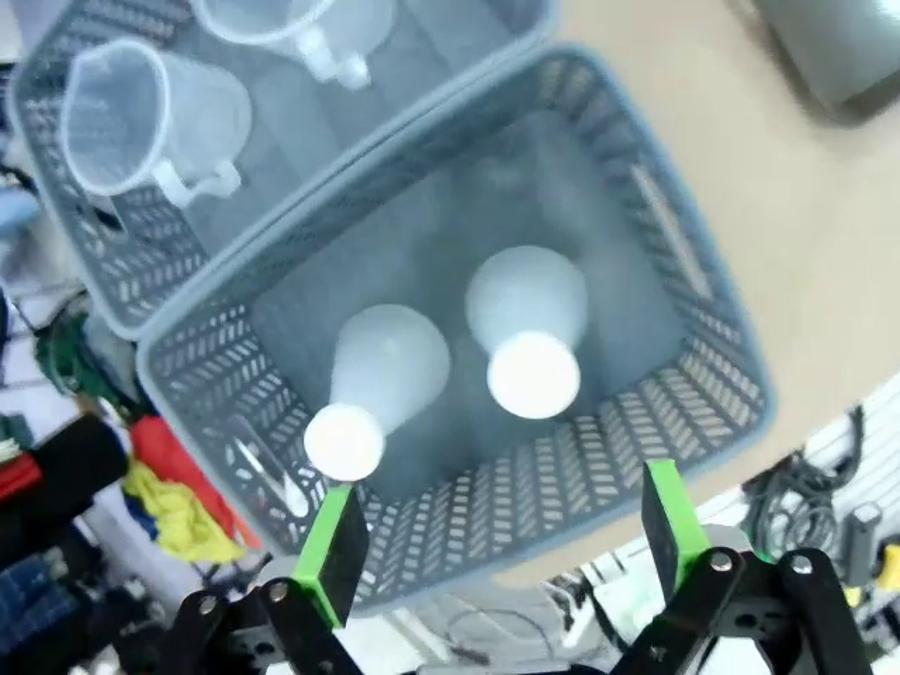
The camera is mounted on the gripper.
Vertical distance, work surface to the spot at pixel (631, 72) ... 0.000 m
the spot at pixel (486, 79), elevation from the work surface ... 0.129 m
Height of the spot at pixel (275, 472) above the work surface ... 0.086 m
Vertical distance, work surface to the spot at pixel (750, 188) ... 0.000 m
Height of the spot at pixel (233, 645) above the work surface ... 0.296 m
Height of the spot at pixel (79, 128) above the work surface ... 0.112 m
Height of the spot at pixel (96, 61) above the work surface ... 0.119 m
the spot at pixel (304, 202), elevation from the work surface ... 0.129 m
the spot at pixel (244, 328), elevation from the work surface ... 0.019 m
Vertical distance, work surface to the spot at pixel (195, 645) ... 0.304 m
